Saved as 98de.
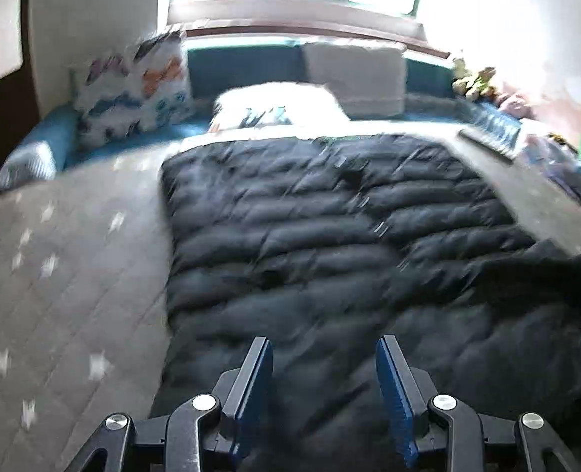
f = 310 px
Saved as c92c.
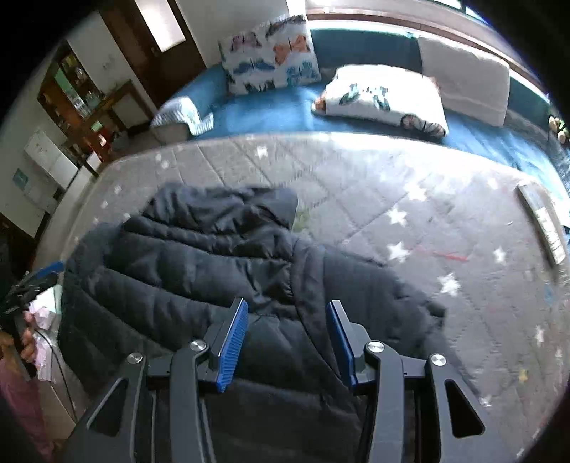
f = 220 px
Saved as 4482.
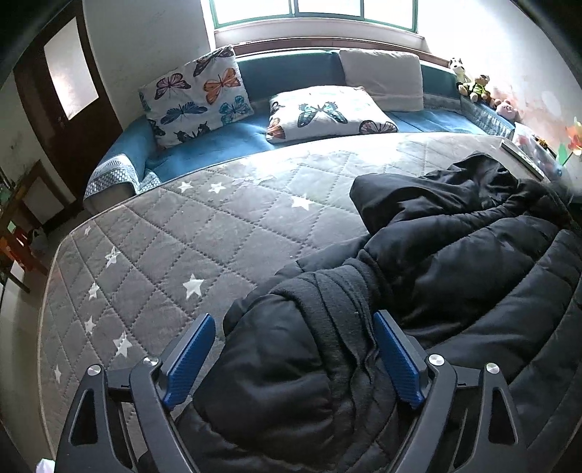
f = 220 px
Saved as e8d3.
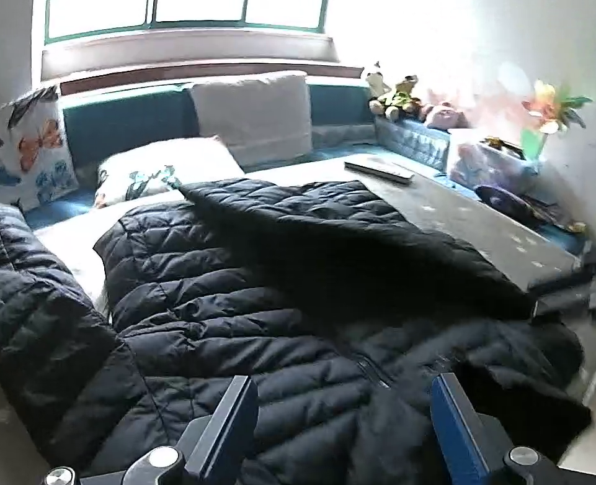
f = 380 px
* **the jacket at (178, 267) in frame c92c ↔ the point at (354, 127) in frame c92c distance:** 31.0 inches
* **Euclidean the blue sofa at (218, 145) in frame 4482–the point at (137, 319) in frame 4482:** 36.8 inches
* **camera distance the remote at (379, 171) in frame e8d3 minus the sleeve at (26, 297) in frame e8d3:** 24.0 inches
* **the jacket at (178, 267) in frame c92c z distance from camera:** 6.5 inches
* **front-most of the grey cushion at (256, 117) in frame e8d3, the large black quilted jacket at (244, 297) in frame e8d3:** the large black quilted jacket
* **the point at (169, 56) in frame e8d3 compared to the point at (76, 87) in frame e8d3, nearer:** the point at (76, 87) in frame e8d3
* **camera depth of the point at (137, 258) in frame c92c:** 7.0 inches
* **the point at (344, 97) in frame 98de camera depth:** 56.8 inches
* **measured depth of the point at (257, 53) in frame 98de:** 52.2 inches
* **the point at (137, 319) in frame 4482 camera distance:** 7.4 inches
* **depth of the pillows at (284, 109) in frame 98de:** 43.9 inches
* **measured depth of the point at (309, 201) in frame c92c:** 9.7 inches
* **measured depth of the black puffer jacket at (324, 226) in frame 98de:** 11.1 inches
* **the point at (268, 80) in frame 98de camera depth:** 55.2 inches
